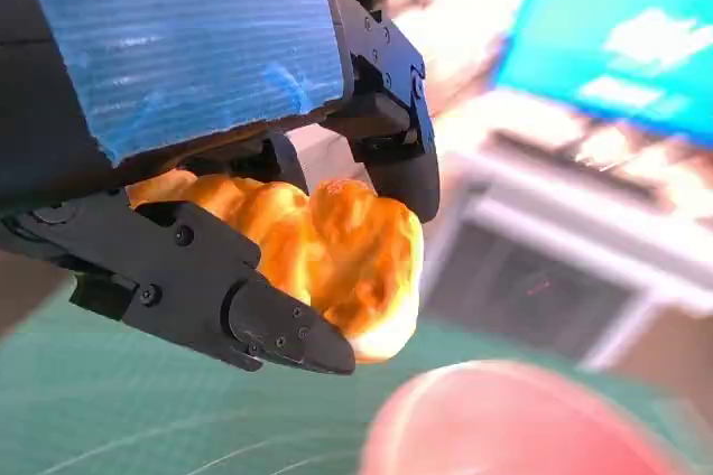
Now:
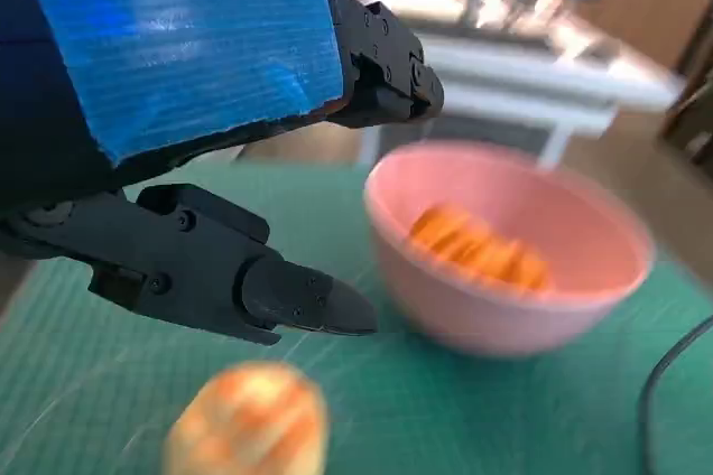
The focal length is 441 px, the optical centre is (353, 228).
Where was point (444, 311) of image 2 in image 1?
out of view
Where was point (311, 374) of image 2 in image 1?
out of view
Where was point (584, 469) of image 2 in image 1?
out of view
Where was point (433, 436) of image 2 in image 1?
out of view
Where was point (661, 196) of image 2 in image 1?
out of view
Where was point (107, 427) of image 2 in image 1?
out of view
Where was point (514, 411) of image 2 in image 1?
out of view
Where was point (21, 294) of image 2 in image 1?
out of view
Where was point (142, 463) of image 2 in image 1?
out of view
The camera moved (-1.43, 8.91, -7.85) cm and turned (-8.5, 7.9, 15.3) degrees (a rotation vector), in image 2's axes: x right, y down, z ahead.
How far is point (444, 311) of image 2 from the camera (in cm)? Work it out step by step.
In image 1: out of view, so can't triangulate
Depth by eye ≈ 26.0 cm
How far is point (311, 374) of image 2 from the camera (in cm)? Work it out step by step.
In image 1: out of view, so can't triangulate
Depth by eye ≈ 28.3 cm
